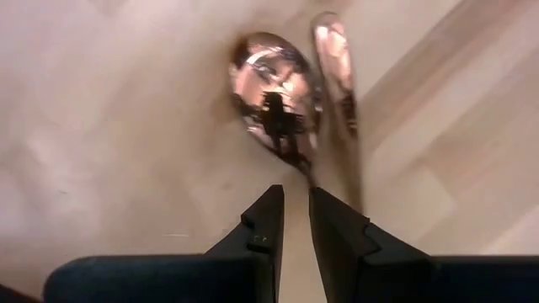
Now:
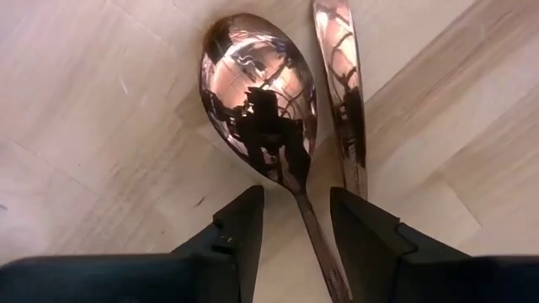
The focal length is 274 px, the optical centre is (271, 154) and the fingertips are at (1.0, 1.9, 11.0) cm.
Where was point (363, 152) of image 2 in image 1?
[357, 143]
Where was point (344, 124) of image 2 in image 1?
[342, 119]
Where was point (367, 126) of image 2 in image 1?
[361, 119]
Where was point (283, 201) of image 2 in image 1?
[296, 183]
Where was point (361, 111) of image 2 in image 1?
[355, 108]
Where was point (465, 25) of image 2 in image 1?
[435, 38]
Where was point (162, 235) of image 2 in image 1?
[195, 217]
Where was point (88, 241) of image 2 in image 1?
[132, 224]
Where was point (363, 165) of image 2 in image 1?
[358, 153]
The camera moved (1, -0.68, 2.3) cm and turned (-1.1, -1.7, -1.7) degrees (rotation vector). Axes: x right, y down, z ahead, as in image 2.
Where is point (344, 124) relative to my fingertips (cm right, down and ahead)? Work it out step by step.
Match in image 1: (342, 119)
Lens distortion: small
With the camera's turn undone = (342, 119) rotated by (1.1, 1.7, 1.7) degrees = (352, 116)
Disparity in x = 352 − 344 = 8 px, too small to triangulate
Depth by eye ≈ 9.6 cm
Right of the camera = (x − centre x) × depth ÷ focal length = (344 − 271) × 9.6 ÷ 274 = 2.6 cm
Down from the camera = (y − centre y) × depth ÷ focal length = (124 − 154) × 9.6 ÷ 274 = -1.1 cm
From the fingertips = (right, down, depth) − fingertips = (2.6, -1.1, 9.6) − (1.0, 1.9, 11.0) = (1.6, -3.0, -1.4) cm
Between the fingers? no
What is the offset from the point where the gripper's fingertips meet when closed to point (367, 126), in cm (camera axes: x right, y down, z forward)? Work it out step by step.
Match in image 1: (361, 119)
Lens distortion: small
With the camera's turn undone = (361, 119) rotated by (1.1, 1.7, 1.7) degrees = (371, 116)
Disparity in y = 116 − 126 = -10 px
Pixels from centre = 116 − 154 = -38 px
Depth = (focal length × move down − pixels from centre × move ahead) ÷ disparity = (274 × (-0.68) − (-38) × 2.3) ÷ (-10) = (-186.32 − (-87.4)) ÷ (-10) = -98.92 ÷ (-10) = 9.9 cm
Right of the camera = (x − centre x) × depth ÷ focal length = (367 − 271) × 9.9 ÷ 274 = 3.5 cm
Down from the camera = (y − centre y) × depth ÷ focal length = (126 − 154) × 9.9 ÷ 274 = -1.0 cm
From the fingertips = (right, down, depth) − fingertips = (3.5, -1.0, 9.9) − (1.0, 1.9, 11.0) = (2.5, -2.9, -1.1) cm
Between the fingers? no
